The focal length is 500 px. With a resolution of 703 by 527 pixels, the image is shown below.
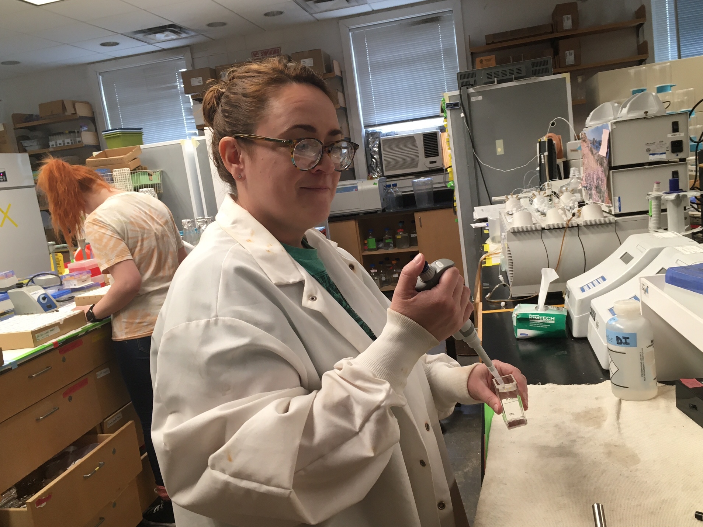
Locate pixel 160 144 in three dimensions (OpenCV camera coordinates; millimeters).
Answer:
(-1601, -998, 4257)

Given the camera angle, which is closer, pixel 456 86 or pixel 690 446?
pixel 690 446

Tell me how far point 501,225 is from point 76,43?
4.80 meters

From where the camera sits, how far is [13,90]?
6.04 m

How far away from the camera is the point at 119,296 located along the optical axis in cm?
204

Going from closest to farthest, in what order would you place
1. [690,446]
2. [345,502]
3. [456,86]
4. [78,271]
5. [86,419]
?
[345,502], [690,446], [86,419], [78,271], [456,86]

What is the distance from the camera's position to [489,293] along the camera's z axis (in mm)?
1860

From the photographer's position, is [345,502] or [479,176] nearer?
[345,502]

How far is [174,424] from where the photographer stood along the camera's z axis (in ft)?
2.20

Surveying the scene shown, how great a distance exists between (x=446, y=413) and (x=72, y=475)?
144 centimetres

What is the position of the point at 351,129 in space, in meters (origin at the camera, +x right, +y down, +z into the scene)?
(0.00, -1.47, 5.50)

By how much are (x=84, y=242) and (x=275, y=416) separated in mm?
3014

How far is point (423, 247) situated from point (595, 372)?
3.81m

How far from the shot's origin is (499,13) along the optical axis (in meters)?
4.94

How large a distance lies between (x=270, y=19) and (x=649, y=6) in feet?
11.7

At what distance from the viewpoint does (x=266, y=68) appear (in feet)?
2.84

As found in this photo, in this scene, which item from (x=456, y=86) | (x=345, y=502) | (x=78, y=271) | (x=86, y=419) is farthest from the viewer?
(x=456, y=86)

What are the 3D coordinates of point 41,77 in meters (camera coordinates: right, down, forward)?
(-3.65, -2.18, 5.98)

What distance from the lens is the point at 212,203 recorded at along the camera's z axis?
4.42 meters

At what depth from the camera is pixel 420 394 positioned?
930 millimetres

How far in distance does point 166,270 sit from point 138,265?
11 cm

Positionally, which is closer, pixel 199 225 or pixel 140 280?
pixel 140 280

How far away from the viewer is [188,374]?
677mm
